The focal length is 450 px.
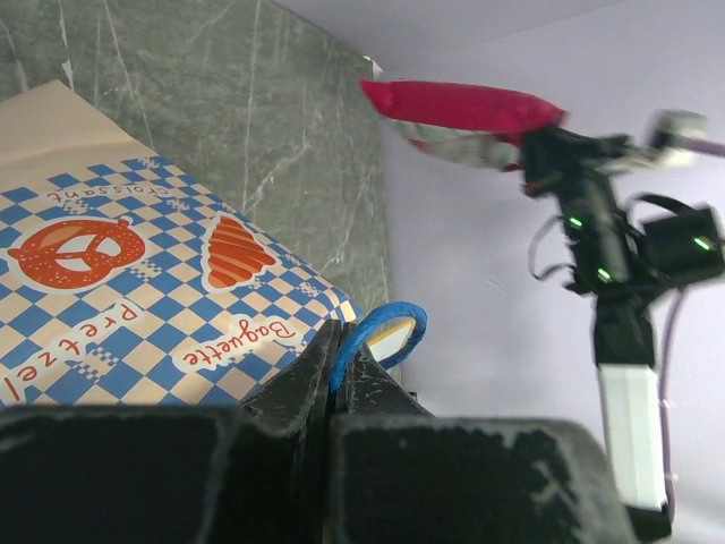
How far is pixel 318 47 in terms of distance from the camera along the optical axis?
0.740 metres

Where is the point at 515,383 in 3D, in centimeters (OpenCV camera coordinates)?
(31.1, 21.8, 88.9)

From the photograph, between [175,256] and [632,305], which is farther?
[632,305]

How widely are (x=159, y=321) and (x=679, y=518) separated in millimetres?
962

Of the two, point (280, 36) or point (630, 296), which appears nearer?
point (630, 296)

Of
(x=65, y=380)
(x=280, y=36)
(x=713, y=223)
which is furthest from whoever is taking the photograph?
(x=280, y=36)

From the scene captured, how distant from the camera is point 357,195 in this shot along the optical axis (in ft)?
2.720

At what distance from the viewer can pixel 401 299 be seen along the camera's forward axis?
99.2cm

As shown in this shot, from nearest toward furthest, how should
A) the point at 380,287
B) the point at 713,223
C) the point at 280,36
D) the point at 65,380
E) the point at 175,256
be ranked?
the point at 65,380 < the point at 175,256 < the point at 713,223 < the point at 280,36 < the point at 380,287

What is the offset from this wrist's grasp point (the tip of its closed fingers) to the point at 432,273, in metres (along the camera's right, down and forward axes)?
(0.149, -0.022, 0.797)

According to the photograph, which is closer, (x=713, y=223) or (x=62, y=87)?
(x=62, y=87)

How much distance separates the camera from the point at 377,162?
903mm

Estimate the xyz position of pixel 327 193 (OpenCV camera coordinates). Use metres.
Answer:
(-0.056, -0.138, 0.750)

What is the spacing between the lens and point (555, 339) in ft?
2.749

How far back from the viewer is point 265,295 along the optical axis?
0.814 feet

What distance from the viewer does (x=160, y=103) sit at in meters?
0.483

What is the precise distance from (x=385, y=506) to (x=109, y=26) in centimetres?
54.6

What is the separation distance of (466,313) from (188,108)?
2.116ft

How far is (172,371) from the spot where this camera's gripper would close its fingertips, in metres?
0.099

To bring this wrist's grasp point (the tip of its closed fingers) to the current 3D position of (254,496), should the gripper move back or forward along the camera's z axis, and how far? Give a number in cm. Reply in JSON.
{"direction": "back", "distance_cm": 10.2}

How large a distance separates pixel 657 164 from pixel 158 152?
49.6cm

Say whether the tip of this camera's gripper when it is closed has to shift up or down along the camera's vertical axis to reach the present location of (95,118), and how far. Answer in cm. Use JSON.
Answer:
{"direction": "up", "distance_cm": 13.1}

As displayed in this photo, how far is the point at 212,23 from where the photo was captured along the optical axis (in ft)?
1.799

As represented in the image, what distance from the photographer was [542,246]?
824 mm

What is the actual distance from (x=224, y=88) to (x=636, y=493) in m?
0.677

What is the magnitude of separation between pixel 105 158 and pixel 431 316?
2.495ft

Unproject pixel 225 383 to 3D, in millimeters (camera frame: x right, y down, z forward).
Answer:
(-62, 49, 202)
